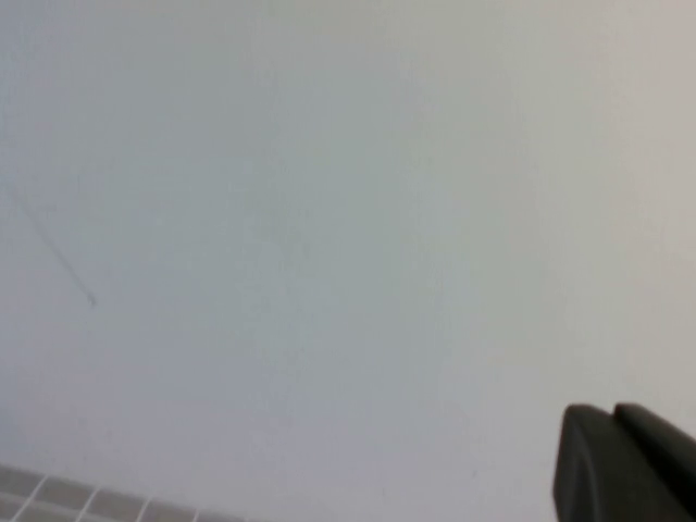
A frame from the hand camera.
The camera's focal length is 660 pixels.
Seen from the camera, the thin dark scratch seen at (74,275) lies at a depth of 57 centimeters.
The camera sees pixel (679,62) at a depth of 49 centimeters.
Looking through the camera, pixel (75,430) is about 62 centimeters away.
The distance from the camera to pixel (119,168) is 53 centimeters.
In this image, the depth of pixel (20,280) is roughly 57 centimeters.
